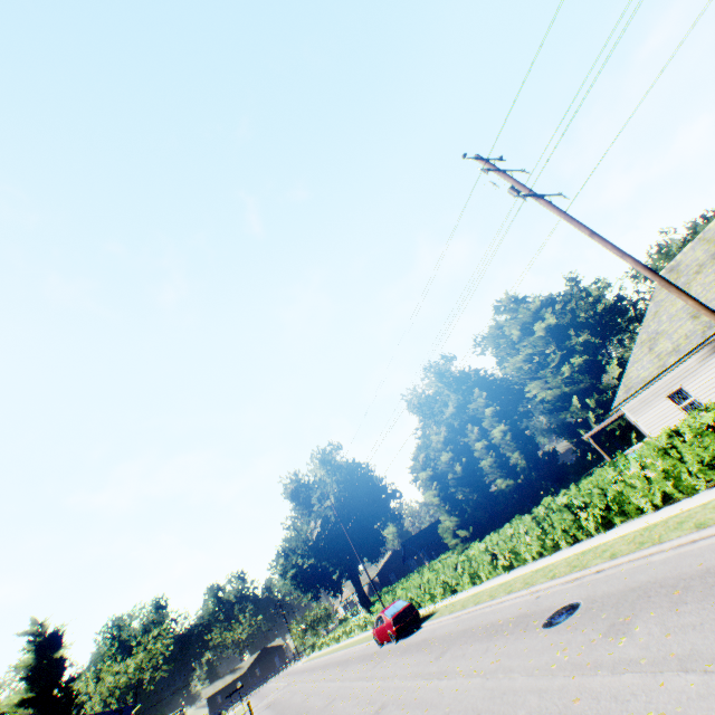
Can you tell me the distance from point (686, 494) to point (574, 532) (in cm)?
405

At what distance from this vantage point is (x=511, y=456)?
4516 centimetres

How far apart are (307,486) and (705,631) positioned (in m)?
54.4

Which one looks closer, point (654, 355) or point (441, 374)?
point (654, 355)

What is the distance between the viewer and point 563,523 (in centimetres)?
1421

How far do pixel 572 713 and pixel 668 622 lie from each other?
2.14 meters

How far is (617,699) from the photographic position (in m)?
4.86

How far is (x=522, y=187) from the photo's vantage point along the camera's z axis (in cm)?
1159

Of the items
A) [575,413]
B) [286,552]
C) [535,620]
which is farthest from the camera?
[286,552]

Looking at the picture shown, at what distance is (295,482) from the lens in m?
59.1

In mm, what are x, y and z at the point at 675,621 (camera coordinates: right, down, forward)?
(5008, 4163, 5633)

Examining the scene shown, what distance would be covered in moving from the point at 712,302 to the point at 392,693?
2120cm

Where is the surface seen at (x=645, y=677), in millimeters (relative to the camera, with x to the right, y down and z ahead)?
(3951, 4396, 4910)

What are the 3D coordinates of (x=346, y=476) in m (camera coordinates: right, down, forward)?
(-1.57, 17.60, 52.88)

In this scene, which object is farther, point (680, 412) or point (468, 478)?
point (468, 478)

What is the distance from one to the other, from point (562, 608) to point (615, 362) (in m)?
40.8

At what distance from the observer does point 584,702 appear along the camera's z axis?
5.24 meters

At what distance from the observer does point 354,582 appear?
52906 millimetres

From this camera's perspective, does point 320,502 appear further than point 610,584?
Yes

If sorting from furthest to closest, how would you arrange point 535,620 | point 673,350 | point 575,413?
point 575,413
point 673,350
point 535,620

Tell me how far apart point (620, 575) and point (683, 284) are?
17.7 meters

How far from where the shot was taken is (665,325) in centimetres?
1903

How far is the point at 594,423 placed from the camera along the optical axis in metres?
43.7
